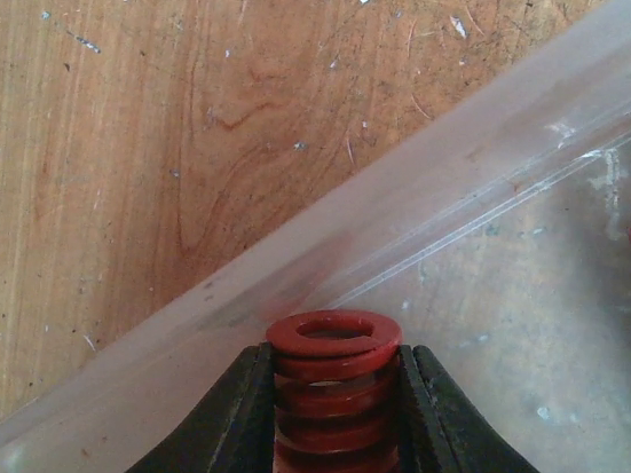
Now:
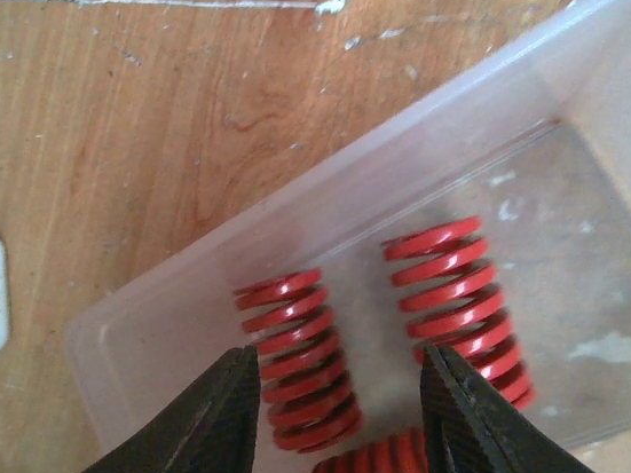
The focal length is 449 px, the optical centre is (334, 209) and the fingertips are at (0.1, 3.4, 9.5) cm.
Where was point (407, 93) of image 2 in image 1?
[454, 59]
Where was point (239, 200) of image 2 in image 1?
[232, 222]
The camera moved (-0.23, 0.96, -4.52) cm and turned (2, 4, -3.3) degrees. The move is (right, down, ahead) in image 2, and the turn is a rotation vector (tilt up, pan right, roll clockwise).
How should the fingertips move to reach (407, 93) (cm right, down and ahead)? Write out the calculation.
Match in image 1: (454, 59)
Lens distortion: small
With the camera's turn undone = (454, 59) rotated by (-2, -4, 3.3) degrees = (428, 85)
Parallax in x = 428 - 407 = 21 px
Pixels from centre = 428 - 334 = 94 px
Depth = (focal length · move right - pixels from centre · move ahead) / parallax = (449 · (-0.23) - 94 · (-4.52)) / 21 = (-103.27 - (-424.88)) / 21 = 321.61 / 21 = 15.3 cm
Right of the camera = (x - centre x) · depth / focal length = (407 - 334) · 15.3 / 449 = 2.5 cm
Down from the camera = (y - centre y) · depth / focal length = (93 - 209) · 15.3 / 449 = -4.0 cm
Offset = (right, down, depth) - fingertips = (2.5, -4.0, 15.3) - (0.1, 3.4, 9.5) = (2.4, -7.4, 5.8) cm
If I closed now, would that point be between the fingertips? no
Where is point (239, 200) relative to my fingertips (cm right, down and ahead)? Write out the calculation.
Match in image 1: (232, 222)
Lens distortion: small
With the camera's turn undone = (232, 222) rotated by (-2, -4, 3.3) degrees = (197, 231)
Parallax in x = 197 - 239 = -42 px
Pixels from centre = 197 - 334 = -137 px
Depth = (focal length · move right - pixels from centre · move ahead) / parallax = (449 · (-0.23) - (-137) · (-4.52)) / (-42) = (-103.27 - 619.24) / (-42) = -722.51 / (-42) = 17.2 cm
Right of the camera = (x - centre x) · depth / focal length = (239 - 334) · 17.2 / 449 = -3.6 cm
Down from the camera = (y - centre y) · depth / focal length = (200 - 209) · 17.2 / 449 = -0.3 cm
Offset = (right, down, depth) - fingertips = (-3.6, -0.3, 17.2) - (0.1, 3.4, 9.5) = (-3.7, -3.7, 7.7) cm
If I closed now, would that point be between the fingertips? no
